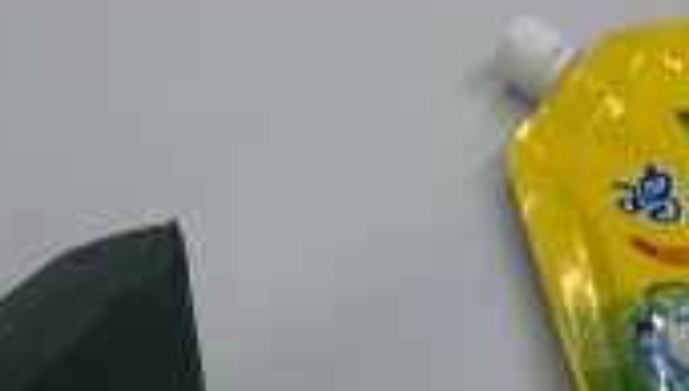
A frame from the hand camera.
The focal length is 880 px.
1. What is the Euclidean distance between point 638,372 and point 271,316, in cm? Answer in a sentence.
The Euclidean distance from point 638,372 to point 271,316 measures 9.3 cm.
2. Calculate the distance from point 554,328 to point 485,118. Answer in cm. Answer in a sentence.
The distance from point 554,328 to point 485,118 is 7.7 cm.
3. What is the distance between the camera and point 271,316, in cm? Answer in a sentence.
From where the picture was taken, point 271,316 is about 22.7 cm away.
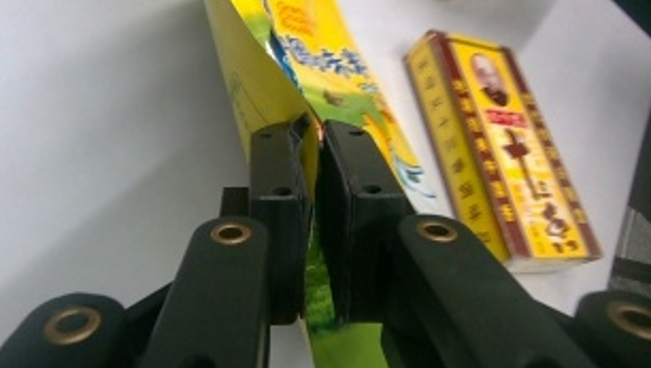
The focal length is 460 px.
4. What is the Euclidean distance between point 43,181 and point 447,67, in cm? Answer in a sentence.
The Euclidean distance from point 43,181 to point 447,67 measures 18.2 cm.
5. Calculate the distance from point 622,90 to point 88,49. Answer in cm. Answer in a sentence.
The distance from point 622,90 to point 88,49 is 37.5 cm.
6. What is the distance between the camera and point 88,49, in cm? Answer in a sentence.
From where the picture was taken, point 88,49 is about 16.2 cm away.
